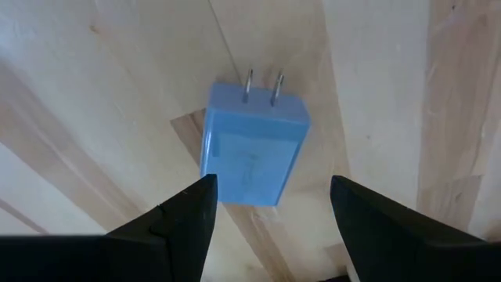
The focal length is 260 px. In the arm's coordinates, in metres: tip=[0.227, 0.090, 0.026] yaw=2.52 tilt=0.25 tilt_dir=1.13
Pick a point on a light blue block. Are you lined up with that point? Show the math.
Light blue block: pixel (254, 131)
Where the gripper would land: (271, 167)
Offset right in the picture ≈ -0.008 m
Offset up in the picture ≈ 0.020 m
Picture right, in the arm's axes = (cos(yaw), sin(yaw)) = (cos(2.52), sin(2.52)) = (-0.813, 0.582)
Picture up, in the arm's axes = (-sin(yaw), cos(yaw)) = (-0.582, -0.813)
Move = offset right × picture right + offset up × picture up = -0.008 × (-0.813, 0.582) + 0.020 × (-0.582, -0.813) = (-0.005, -0.021) m
New position = tip + move = (0.227, 0.090) + (-0.005, -0.021) = (0.222, 0.069) m
Distance to move = √((-0.005)² + (-0.021)²) = 0.022 m
Lined up (within 0.02 m)? 0.022 ≥ 0.02, so no
